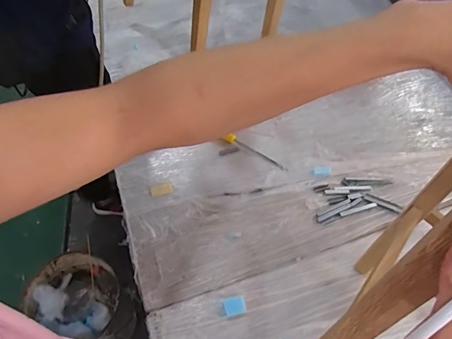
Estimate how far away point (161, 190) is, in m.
0.981
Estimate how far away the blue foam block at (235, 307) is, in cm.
83.6
